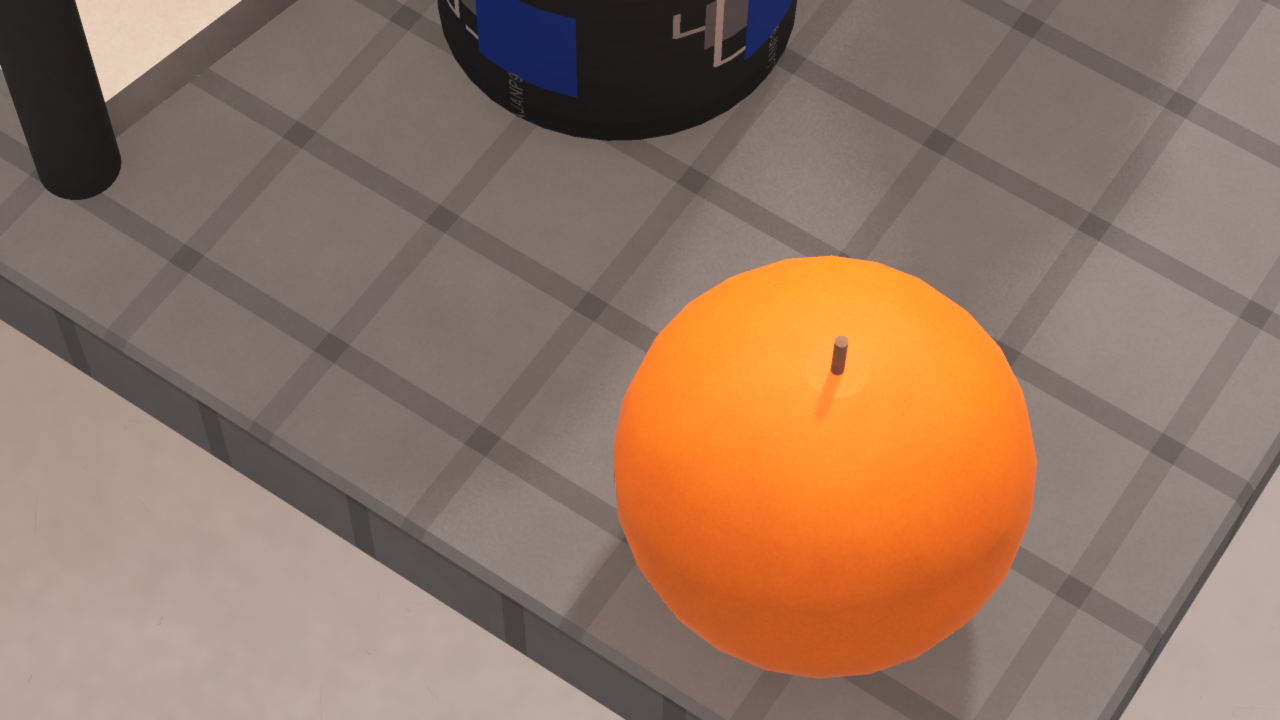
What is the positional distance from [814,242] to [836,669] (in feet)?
0.396

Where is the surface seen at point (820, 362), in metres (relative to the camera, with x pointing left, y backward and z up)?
(-0.033, -0.474, 0.000)

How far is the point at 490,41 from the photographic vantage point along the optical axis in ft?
1.864

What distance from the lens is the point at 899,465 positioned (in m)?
0.468

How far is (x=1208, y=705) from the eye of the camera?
1.506 m

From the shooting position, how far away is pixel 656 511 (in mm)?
483

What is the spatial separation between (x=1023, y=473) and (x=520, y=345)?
4.97 inches

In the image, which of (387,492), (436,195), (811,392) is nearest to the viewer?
(811,392)

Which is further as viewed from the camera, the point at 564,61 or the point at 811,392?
the point at 564,61

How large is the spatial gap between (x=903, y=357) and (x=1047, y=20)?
0.160m

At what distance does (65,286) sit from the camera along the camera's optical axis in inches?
22.43

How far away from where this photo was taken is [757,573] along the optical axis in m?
0.473

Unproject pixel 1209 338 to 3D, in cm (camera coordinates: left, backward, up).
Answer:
(-12.4, -56.5, 0.5)

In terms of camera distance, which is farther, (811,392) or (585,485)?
(585,485)

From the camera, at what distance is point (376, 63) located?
23.64 inches

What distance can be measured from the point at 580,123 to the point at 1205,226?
0.463 ft

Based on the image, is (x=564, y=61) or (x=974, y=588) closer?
(x=974, y=588)

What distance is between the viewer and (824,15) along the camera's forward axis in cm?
60.8

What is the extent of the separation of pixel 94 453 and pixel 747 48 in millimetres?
1080

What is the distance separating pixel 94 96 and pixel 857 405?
19.1 centimetres

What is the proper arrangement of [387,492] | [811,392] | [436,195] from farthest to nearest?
[436,195] > [387,492] > [811,392]

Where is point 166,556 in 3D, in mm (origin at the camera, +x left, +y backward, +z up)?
(282, -1549, -117)

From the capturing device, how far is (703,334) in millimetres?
486
